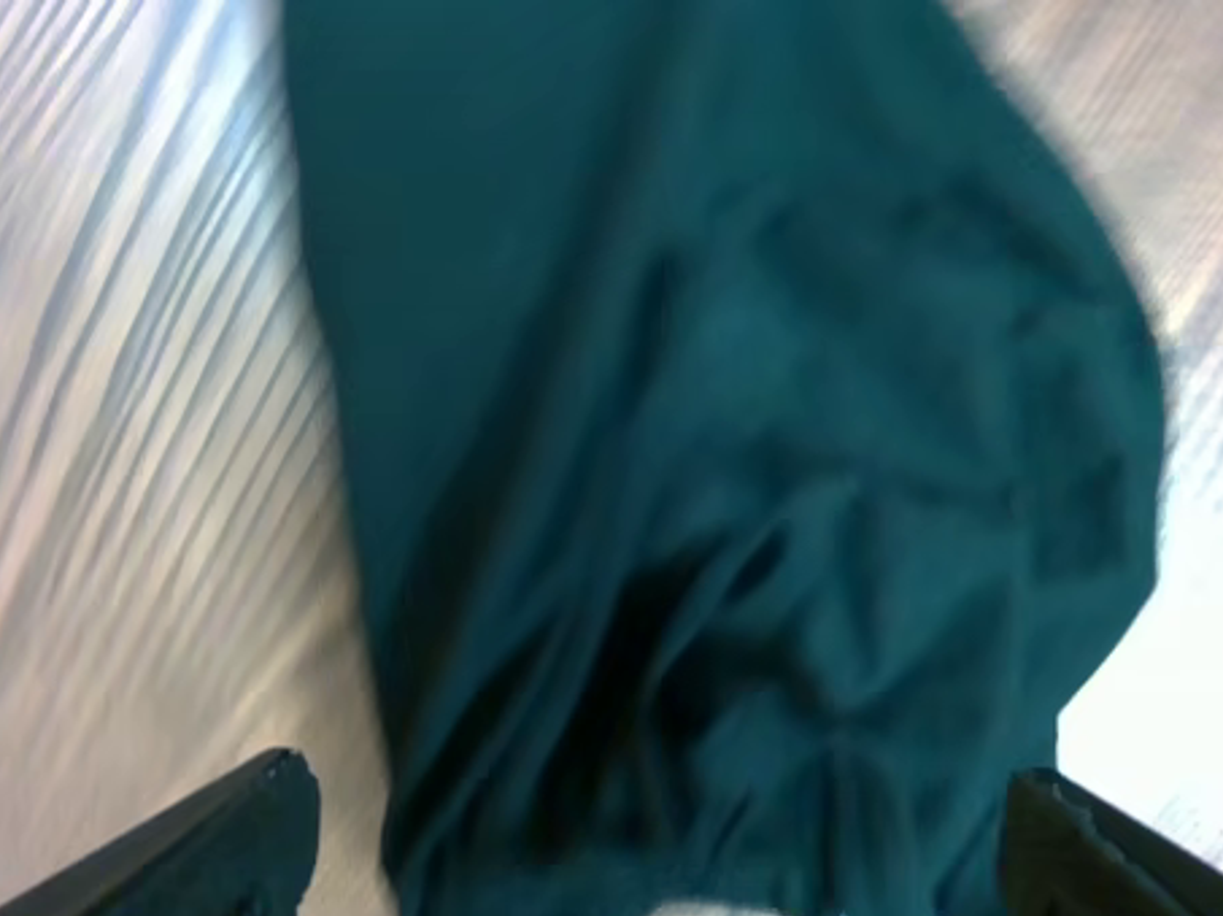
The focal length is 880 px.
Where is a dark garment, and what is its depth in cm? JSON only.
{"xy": [735, 325], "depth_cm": 25.6}
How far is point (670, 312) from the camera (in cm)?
25.3
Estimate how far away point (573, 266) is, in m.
0.25
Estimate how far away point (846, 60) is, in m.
0.25
